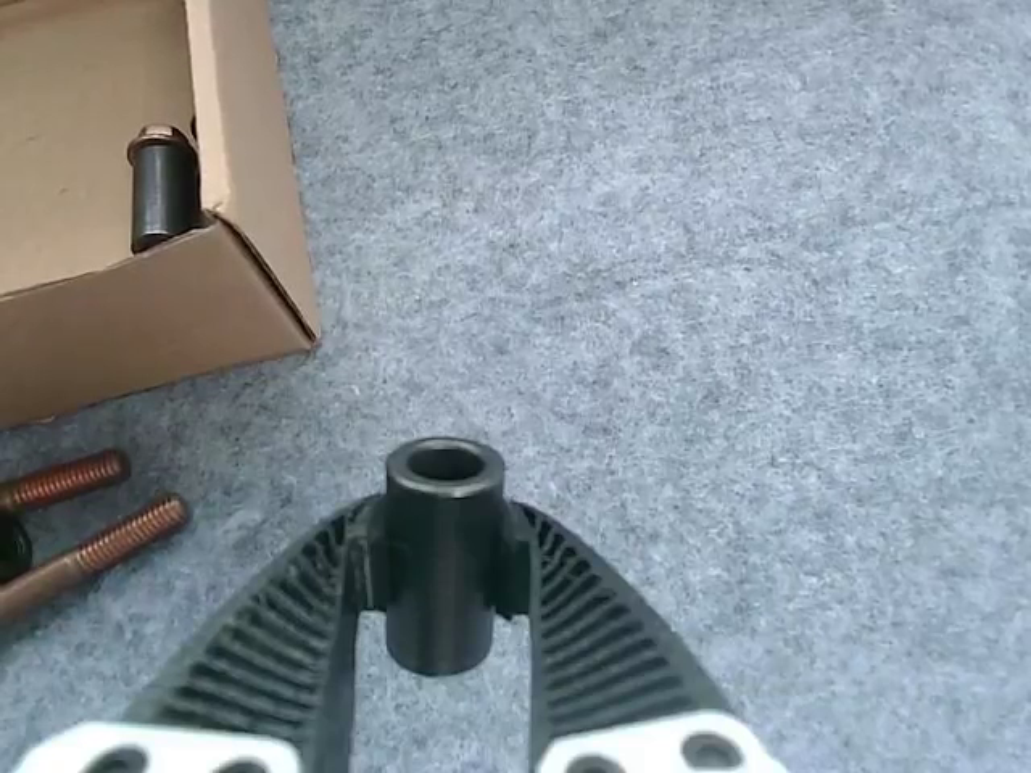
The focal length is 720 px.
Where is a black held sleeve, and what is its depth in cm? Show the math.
Pixel: (440, 564)
Edges: (435, 440), (458, 672)
Apparent span = √((458 − 435)² + (672 − 440)²) = 233 px
Physical span ≈ 3.9 cm
Depth = focal length × physical span ÷ apparent span = 720 × 3.9 ÷ 233 = 12.1 cm
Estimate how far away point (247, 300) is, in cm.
17.4
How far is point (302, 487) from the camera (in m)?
0.189
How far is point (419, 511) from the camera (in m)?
0.110
